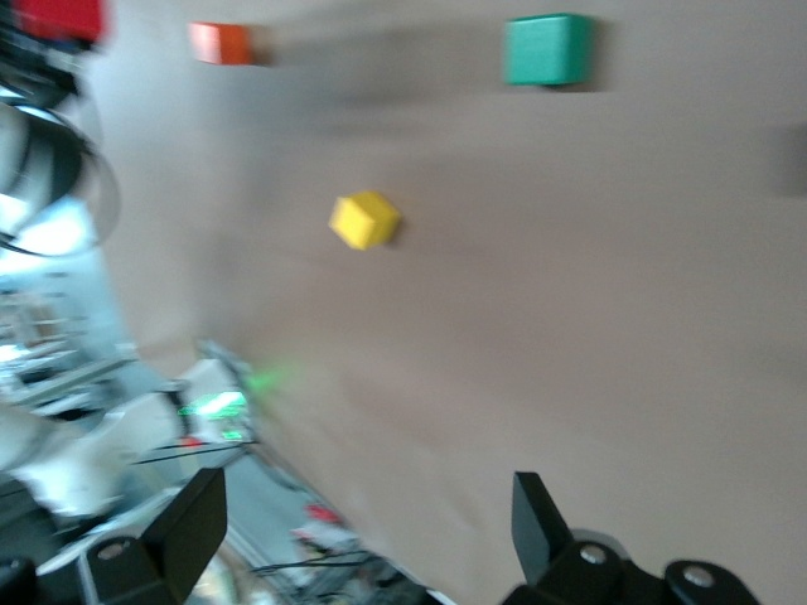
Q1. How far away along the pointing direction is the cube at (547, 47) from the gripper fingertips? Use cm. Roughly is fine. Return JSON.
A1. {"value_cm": 25}

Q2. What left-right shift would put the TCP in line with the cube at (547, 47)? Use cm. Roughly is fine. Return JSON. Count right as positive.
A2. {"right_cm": 12}

